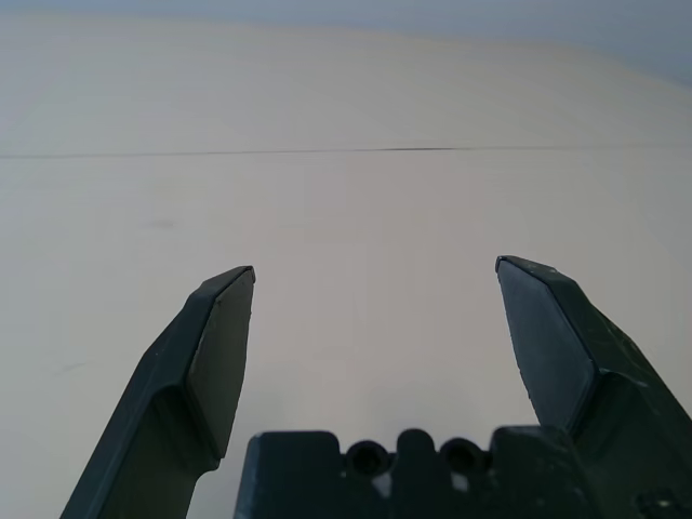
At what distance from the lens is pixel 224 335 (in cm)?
9.9

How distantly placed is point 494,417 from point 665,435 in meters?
0.146

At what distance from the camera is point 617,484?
0.073 metres

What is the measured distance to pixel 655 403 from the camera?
0.068 m

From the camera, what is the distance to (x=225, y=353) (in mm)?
98

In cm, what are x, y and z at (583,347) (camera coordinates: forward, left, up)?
(7.9, -4.4, -1.6)

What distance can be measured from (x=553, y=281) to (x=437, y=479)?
5.8 centimetres

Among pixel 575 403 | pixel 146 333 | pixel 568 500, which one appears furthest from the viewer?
pixel 146 333

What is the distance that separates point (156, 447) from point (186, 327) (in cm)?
2.4

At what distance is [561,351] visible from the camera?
0.087 metres

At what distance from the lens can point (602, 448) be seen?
7.8cm

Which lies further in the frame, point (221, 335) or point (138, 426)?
point (221, 335)

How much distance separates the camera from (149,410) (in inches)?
2.84

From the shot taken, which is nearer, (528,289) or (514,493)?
(514,493)

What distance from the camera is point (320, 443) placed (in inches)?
2.50

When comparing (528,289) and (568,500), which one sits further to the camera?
(528,289)

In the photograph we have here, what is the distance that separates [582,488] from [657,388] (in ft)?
0.086

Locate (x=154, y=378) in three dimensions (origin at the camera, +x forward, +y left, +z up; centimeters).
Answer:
(7.7, 3.5, -2.1)

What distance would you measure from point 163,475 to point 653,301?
0.306 meters

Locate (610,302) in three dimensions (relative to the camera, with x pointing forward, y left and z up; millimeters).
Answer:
(270, -168, -26)

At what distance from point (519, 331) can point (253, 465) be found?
0.247ft

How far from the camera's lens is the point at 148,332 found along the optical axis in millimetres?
222

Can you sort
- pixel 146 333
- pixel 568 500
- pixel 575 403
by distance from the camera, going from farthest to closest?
pixel 146 333 > pixel 575 403 > pixel 568 500
